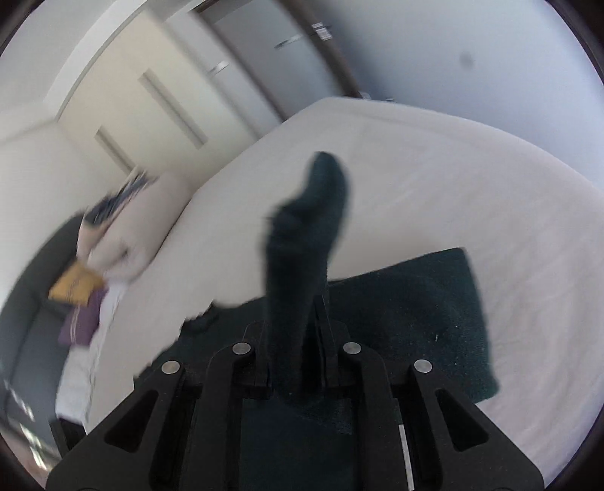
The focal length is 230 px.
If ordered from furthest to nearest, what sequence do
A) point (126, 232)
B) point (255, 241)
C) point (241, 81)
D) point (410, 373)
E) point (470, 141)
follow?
point (241, 81), point (126, 232), point (255, 241), point (470, 141), point (410, 373)

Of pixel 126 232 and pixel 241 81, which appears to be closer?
pixel 126 232

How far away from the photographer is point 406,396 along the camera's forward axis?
6.2 centimetres

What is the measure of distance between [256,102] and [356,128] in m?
2.133

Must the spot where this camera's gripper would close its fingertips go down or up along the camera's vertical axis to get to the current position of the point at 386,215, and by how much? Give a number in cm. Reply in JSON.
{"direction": "up", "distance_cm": 7.2}

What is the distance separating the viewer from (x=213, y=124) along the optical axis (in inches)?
75.03

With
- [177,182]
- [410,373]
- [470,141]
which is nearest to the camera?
[410,373]

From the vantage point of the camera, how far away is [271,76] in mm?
2463

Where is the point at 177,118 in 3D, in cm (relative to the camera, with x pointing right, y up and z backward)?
(-112.4, 120.3, -180.0)

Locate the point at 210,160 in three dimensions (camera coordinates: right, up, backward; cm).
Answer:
(-84.8, 83.7, -210.5)

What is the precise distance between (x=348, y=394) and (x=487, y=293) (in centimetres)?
15.2

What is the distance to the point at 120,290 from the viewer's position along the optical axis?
3.350 ft

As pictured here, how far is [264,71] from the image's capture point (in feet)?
7.919

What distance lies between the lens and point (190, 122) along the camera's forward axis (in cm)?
184.8

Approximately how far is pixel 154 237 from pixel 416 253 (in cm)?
112.9

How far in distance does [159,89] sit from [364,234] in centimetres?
239.8

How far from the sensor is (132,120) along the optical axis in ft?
5.517

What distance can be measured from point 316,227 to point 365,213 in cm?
20.9

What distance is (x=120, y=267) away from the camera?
3.223ft

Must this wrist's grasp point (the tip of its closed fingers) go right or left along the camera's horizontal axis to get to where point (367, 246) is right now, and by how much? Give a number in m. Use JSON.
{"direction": "right", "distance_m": 0.078}

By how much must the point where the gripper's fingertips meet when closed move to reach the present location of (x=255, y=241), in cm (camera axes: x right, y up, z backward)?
(-7.2, 4.3, -28.0)

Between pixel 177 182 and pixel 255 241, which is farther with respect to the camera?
pixel 177 182

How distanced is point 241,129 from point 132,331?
196.9 cm

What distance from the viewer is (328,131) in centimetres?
58.3

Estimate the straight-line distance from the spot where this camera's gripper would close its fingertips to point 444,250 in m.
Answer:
0.151

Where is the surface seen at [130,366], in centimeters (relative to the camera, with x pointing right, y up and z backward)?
(-40.9, -29.7, -41.6)

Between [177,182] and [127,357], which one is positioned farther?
[177,182]
